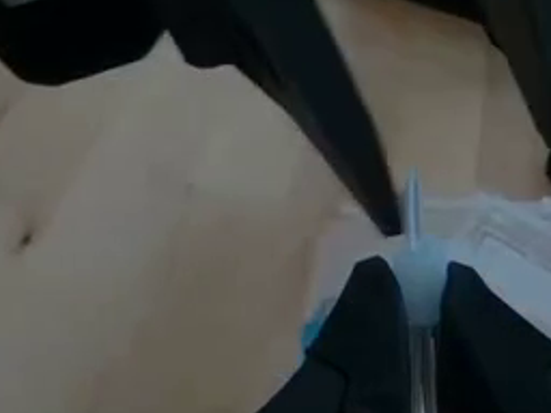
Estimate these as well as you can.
> I need to know which is nearer the camera, the point at (x=117, y=411) or the point at (x=13, y=222).
the point at (x=117, y=411)
> how far is the point at (x=186, y=188) from the point at (x=427, y=119) in real life
Measure in inches.
around 5.3in
> So how far away from us is the point at (x=186, y=188) in this picture (inches)?
around 12.2in
> Estimate how far the point at (x=117, y=411) lies from the point at (x=11, y=155) in the physical scene. Measure in inches.
around 4.8in
> Looking at this photo, would you say the point at (x=427, y=119) is nearer to the camera than the point at (x=11, y=155)? (Y/N)
N
> How far is the point at (x=143, y=291) from me, looking through this camera (inches)?
around 10.9in
